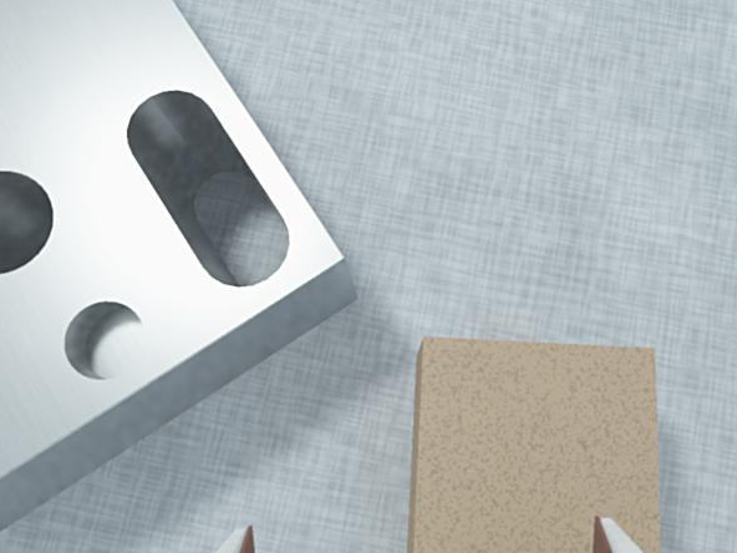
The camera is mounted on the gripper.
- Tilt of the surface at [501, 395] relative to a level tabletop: 0 degrees
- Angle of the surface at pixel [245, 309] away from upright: 90 degrees
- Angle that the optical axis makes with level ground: 79 degrees
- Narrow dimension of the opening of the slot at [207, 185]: 2.6 cm
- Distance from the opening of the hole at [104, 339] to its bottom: 1.4 cm
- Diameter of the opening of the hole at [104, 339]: 2.1 cm
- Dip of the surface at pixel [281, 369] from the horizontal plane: 0 degrees
